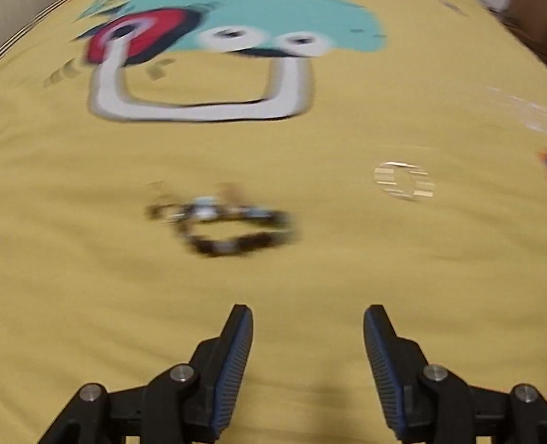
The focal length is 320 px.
- Which is farther away in this picture, the spot at pixel <373, 284> or the spot at pixel <393, 96>?
- the spot at pixel <393, 96>
- Which is farther away in this picture, the spot at pixel <265, 291> or the spot at pixel <67, 56>?
- the spot at pixel <67, 56>
- Which is farther away in this picture, the spot at pixel <456, 159> or the spot at pixel <538, 313>?
- the spot at pixel <456, 159>
- How far is the spot at pixel <233, 234> from me, looking through this camera? Round it. Write numbers in words.
- twenty-one centimetres
